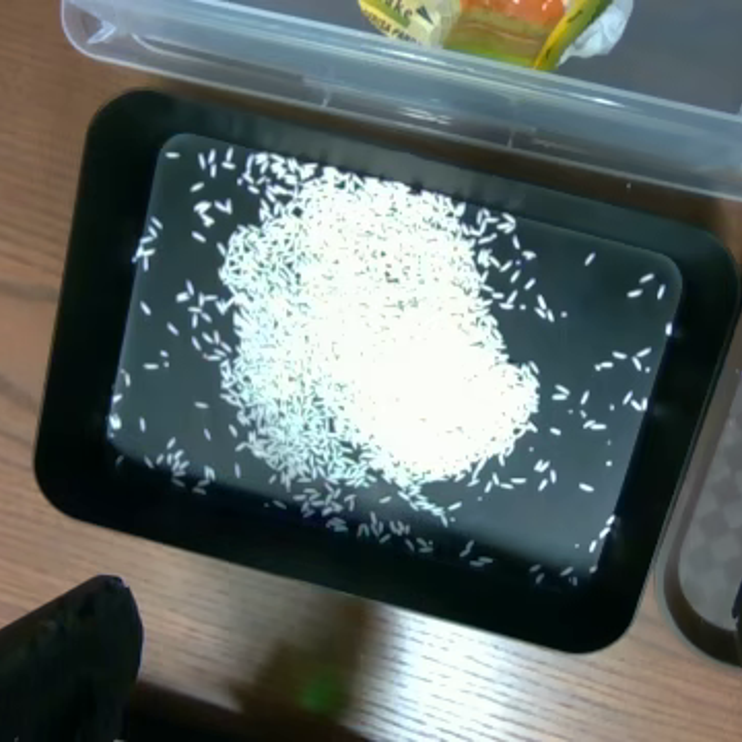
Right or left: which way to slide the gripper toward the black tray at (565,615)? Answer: right
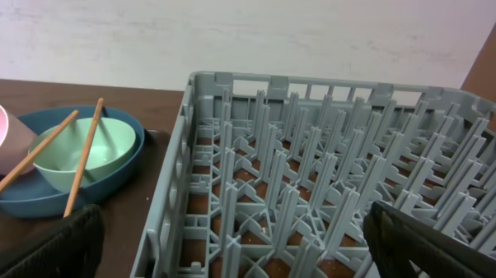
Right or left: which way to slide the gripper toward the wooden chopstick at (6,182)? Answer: left
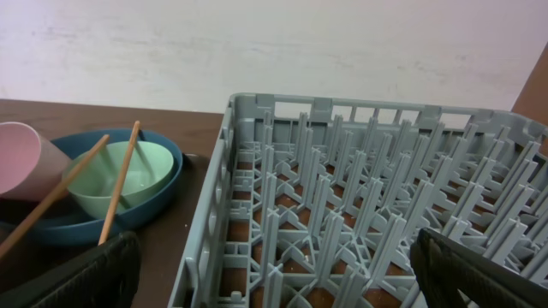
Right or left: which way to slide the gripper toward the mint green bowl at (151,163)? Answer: left
